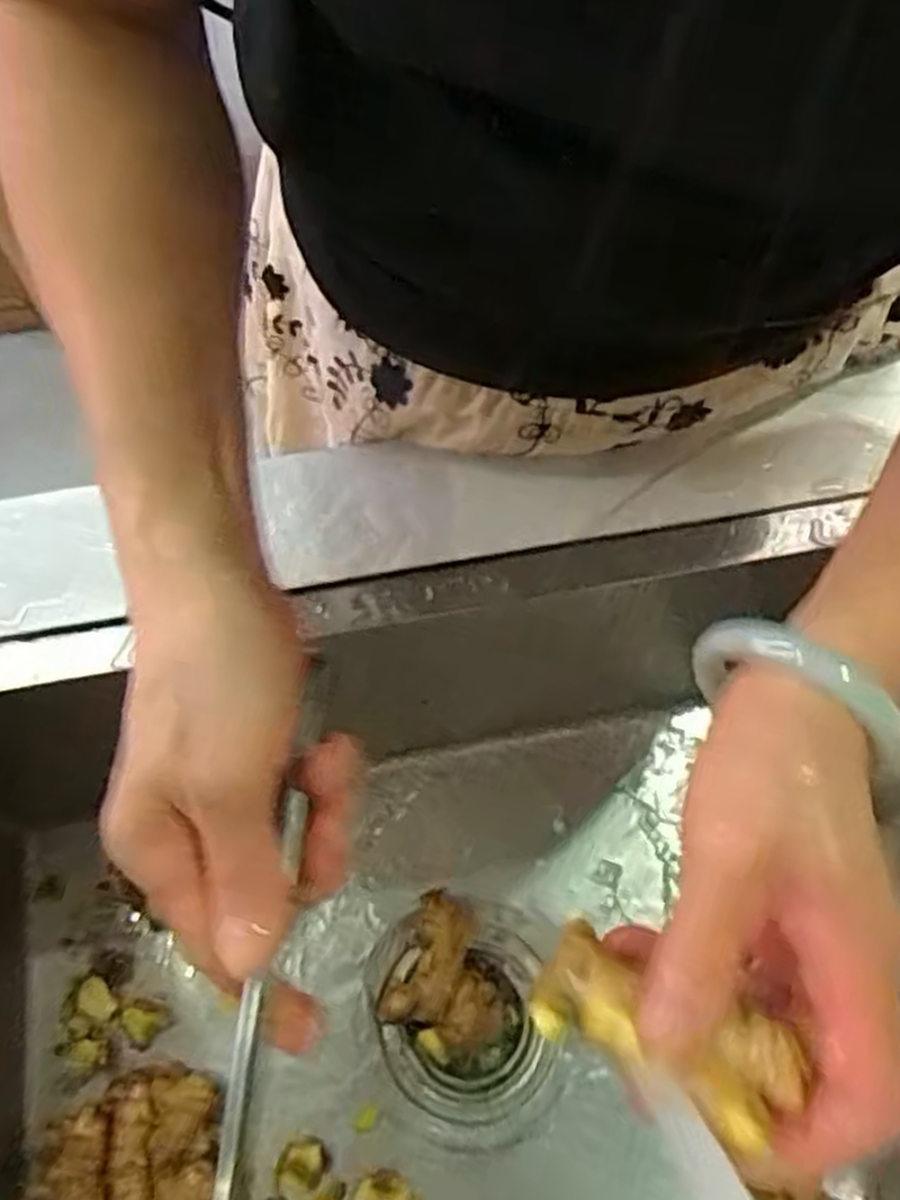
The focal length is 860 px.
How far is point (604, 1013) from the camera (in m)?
0.23
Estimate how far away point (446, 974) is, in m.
0.51
